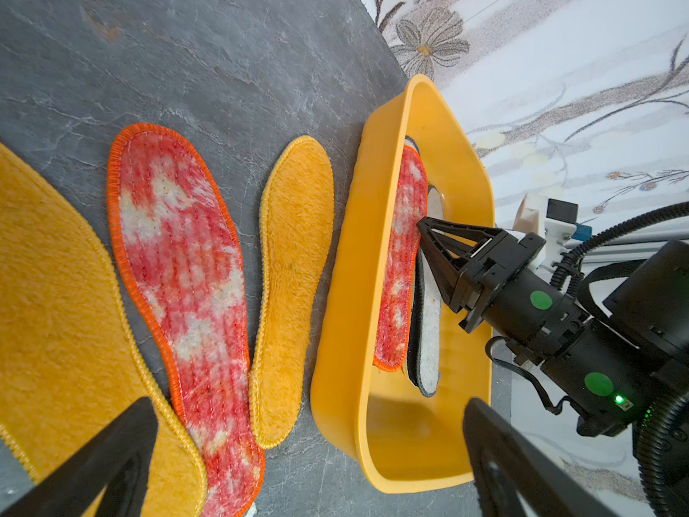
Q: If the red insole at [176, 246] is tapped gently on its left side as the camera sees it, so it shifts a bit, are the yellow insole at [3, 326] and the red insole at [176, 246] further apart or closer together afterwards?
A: further apart
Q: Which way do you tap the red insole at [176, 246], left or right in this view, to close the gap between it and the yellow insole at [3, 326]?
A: left
